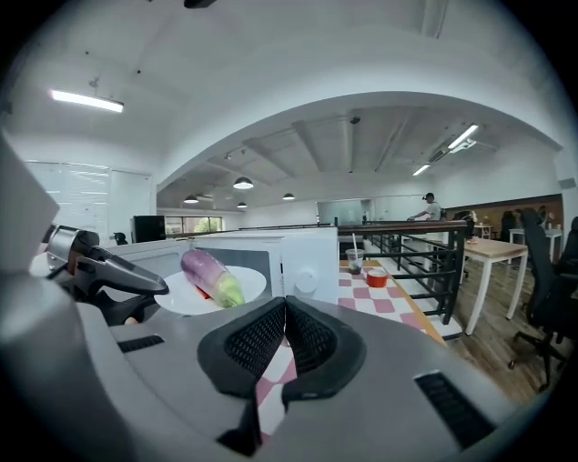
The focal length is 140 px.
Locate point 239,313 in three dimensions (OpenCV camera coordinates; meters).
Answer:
(-0.031, 0.052, 0.075)

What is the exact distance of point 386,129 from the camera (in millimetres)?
2650

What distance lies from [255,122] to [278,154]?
3.322m

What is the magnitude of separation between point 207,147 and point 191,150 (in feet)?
1.428

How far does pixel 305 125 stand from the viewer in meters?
2.943

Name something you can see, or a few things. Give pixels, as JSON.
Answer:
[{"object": "black railing", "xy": [407, 263]}, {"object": "eggplant", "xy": [211, 276]}, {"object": "red bowl", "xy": [377, 277]}, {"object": "straw", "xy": [354, 243]}]

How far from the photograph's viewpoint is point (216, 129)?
4.776 feet

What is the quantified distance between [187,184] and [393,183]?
8.320 meters

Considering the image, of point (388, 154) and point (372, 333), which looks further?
point (388, 154)

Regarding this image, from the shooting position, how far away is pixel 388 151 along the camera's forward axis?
3.467 m

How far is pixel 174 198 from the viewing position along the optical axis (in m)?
4.254

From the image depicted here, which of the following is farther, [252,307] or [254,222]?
[254,222]

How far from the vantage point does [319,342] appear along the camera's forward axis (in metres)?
0.065

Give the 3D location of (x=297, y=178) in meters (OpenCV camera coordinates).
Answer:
(0.371, -2.370, 5.930)

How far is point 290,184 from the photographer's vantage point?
6.036 meters

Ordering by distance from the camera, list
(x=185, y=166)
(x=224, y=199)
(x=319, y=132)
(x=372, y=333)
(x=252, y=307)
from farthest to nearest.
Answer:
(x=224, y=199) → (x=319, y=132) → (x=185, y=166) → (x=252, y=307) → (x=372, y=333)

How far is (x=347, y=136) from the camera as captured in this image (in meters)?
3.252

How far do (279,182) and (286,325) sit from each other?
6.508 metres
